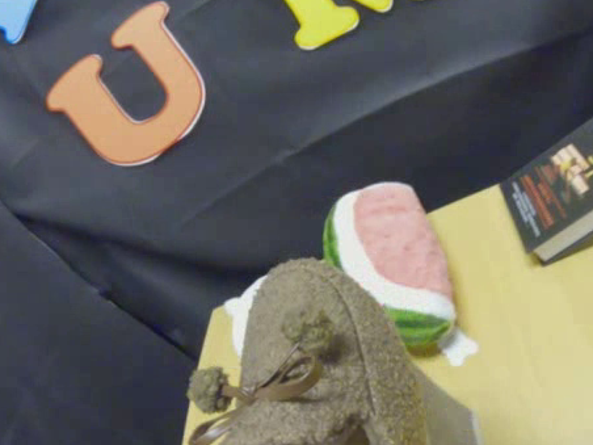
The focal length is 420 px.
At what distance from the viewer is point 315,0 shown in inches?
24.46

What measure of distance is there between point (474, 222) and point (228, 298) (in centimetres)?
60.4

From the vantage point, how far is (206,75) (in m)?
0.719

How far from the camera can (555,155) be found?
51.9 centimetres

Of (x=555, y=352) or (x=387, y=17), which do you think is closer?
(x=555, y=352)

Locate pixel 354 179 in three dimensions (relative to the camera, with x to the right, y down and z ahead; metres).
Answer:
(0.107, -0.094, 0.792)

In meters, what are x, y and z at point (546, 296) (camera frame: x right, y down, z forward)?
(0.295, 0.097, 0.433)

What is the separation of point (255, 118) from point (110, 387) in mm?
767

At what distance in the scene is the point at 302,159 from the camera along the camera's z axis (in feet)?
2.577

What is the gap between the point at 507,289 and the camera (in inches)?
18.92

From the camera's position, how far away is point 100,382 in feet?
2.879

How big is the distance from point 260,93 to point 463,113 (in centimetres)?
36.2

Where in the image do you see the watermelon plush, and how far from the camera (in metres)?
(395,261), 0.473 metres

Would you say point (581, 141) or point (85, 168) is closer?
point (581, 141)

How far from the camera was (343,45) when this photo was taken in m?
0.661

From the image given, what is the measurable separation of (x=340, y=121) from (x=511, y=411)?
595mm

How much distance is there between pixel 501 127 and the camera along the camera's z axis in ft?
2.272

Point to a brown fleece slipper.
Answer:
[320, 390]

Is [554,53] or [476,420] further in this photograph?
[554,53]
